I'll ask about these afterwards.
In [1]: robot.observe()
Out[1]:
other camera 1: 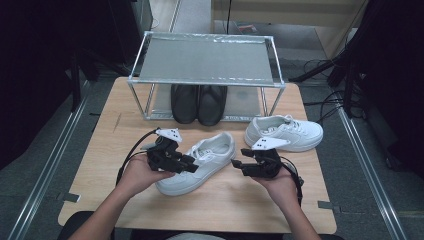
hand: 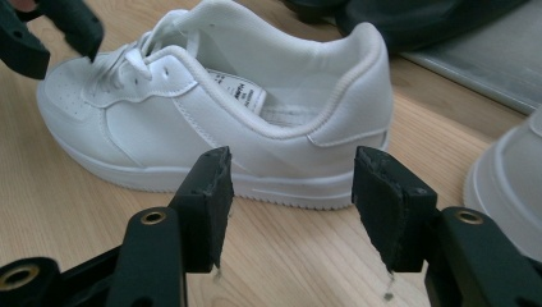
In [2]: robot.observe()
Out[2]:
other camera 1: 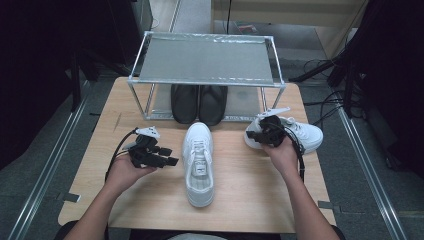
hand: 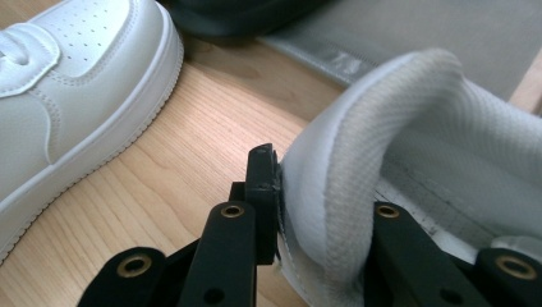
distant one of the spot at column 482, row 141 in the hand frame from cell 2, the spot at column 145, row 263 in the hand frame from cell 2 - The spot at column 482, row 141 in the hand frame from cell 2
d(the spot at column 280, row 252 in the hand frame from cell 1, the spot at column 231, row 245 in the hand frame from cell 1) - 3.2 cm
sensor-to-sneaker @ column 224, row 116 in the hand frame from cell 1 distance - 15.2 cm
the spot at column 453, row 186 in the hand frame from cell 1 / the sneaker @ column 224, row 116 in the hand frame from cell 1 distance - 15.7 cm
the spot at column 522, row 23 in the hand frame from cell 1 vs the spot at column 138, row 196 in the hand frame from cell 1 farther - The spot at column 522, row 23 in the hand frame from cell 1
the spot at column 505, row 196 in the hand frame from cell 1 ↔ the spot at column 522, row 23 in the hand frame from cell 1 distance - 22.4 cm
